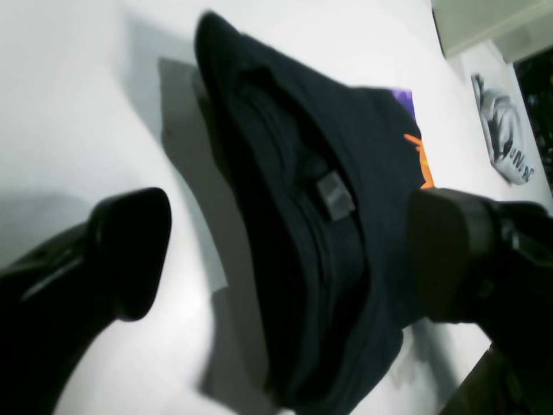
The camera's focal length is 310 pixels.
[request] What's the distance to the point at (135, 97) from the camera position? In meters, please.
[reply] 0.161 meters
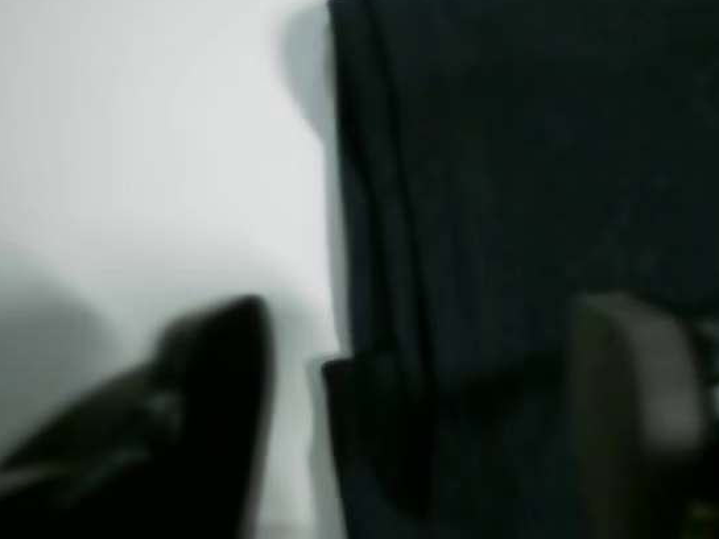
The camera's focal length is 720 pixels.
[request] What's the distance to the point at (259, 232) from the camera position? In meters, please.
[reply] 0.213 meters
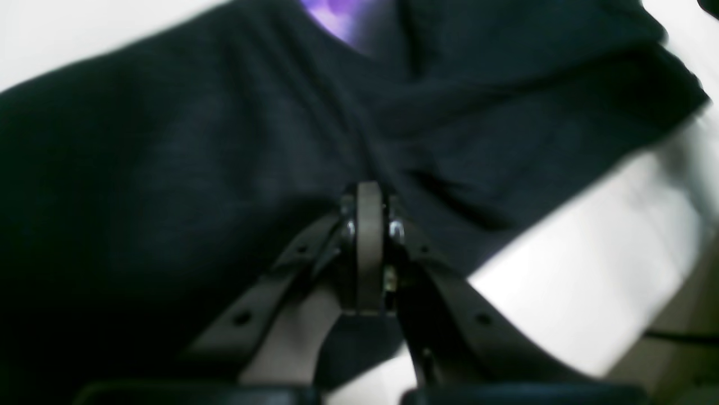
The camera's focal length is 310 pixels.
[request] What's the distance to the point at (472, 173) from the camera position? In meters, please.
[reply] 0.174 meters
